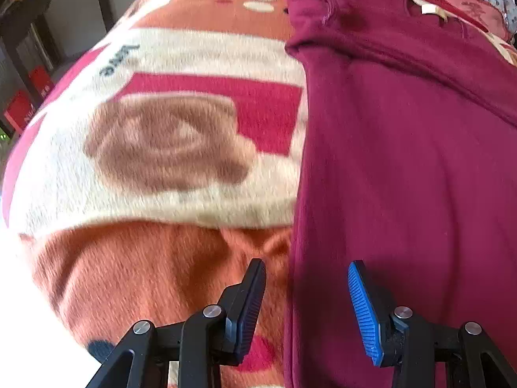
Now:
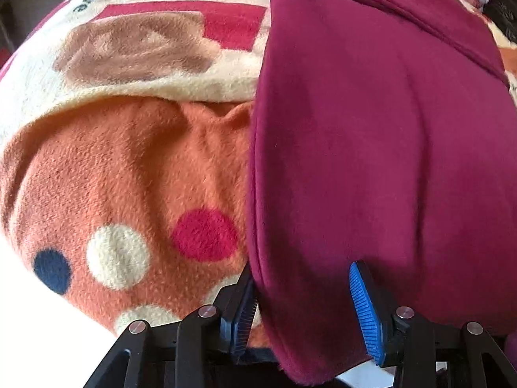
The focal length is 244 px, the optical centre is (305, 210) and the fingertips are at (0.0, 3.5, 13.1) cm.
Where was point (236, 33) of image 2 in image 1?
[272, 130]
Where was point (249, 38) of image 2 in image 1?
[285, 138]
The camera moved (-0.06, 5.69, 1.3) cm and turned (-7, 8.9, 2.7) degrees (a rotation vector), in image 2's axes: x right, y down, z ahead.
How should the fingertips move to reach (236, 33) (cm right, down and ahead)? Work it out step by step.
Same point in image 1: (272, 130)
Lens distortion: too large to triangulate
Depth ~ 14.3 cm
Right of the camera ~ -5.2 cm
Down from the camera ~ -13.3 cm
From the fingertips = (right, down, depth) - fingertips = (-5.2, -13.3, 14.3) - (0.0, 3.5, 13.1) = (-5.2, -16.8, 1.2) cm
Between the fingers? no
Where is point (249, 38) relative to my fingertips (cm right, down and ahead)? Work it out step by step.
Same point in image 1: (285, 138)
Lens distortion: too large to triangulate
Depth ~ 14.5 cm
Right of the camera ~ -4.1 cm
Down from the camera ~ -12.7 cm
From the fingertips = (right, down, depth) - fingertips = (-4.1, -12.7, 14.5) - (0.0, 3.5, 13.1) = (-4.1, -16.2, 1.4) cm
Between the fingers? no
